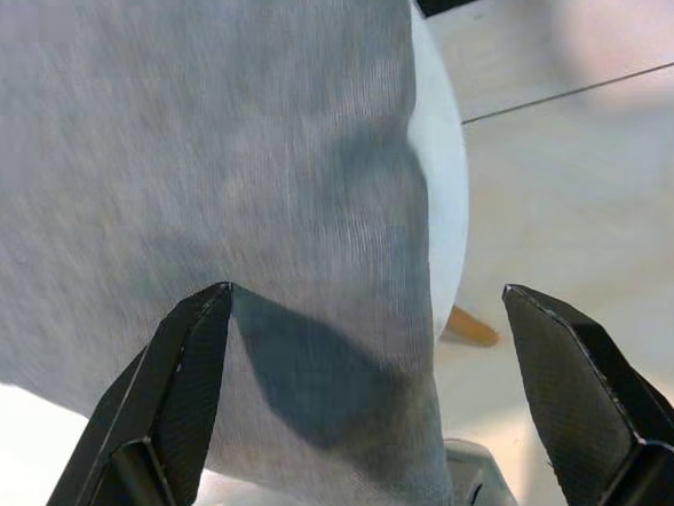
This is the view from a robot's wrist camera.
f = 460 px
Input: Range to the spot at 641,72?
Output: 58.7 cm.
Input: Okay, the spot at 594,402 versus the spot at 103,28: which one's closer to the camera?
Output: The spot at 594,402.
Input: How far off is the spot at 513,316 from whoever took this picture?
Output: 11.6 cm.
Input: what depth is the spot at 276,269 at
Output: 11.2 cm.
